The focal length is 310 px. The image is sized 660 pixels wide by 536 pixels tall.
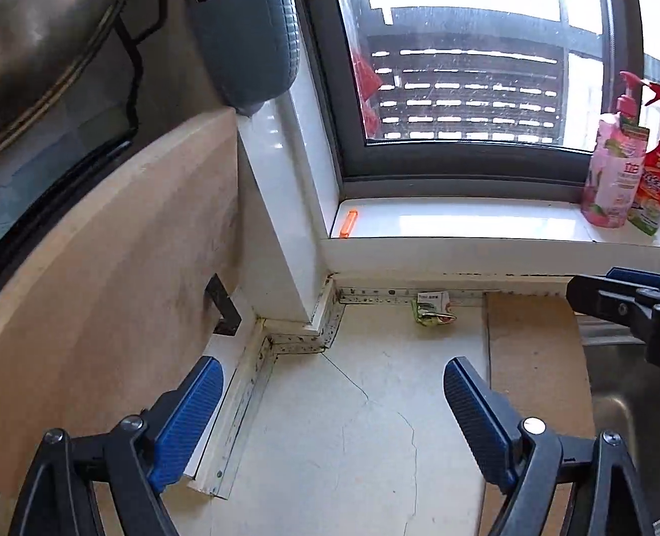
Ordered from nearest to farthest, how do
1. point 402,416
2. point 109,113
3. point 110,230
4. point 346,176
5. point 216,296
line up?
point 110,230 < point 109,113 < point 216,296 < point 402,416 < point 346,176

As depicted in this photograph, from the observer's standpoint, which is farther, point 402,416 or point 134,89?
point 402,416

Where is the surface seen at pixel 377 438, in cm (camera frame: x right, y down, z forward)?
(6.0, 21.4, 34.4)

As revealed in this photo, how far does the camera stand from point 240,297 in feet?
1.418

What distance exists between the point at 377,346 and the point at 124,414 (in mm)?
357

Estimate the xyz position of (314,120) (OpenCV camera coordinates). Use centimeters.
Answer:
(-2.3, -21.5, 41.2)

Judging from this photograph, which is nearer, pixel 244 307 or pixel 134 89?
pixel 134 89

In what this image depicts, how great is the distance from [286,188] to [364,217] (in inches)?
6.66

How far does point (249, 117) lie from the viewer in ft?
0.894

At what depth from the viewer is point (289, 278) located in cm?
39.1

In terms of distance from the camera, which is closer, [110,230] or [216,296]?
[110,230]

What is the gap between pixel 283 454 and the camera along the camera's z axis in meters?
0.348

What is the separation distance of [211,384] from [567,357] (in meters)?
0.470

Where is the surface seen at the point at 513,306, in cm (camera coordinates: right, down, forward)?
(29.4, 5.9, 42.9)

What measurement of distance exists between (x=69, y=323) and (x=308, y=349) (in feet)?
1.249

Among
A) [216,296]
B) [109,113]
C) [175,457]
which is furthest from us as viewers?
[216,296]

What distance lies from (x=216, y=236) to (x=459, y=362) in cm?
23.4

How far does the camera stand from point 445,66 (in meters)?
0.400

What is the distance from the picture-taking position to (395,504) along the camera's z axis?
0.275 meters

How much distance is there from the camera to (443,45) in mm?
374

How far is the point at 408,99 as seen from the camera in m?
0.458

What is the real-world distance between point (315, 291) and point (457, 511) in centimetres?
36.8

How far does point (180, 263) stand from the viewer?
215mm
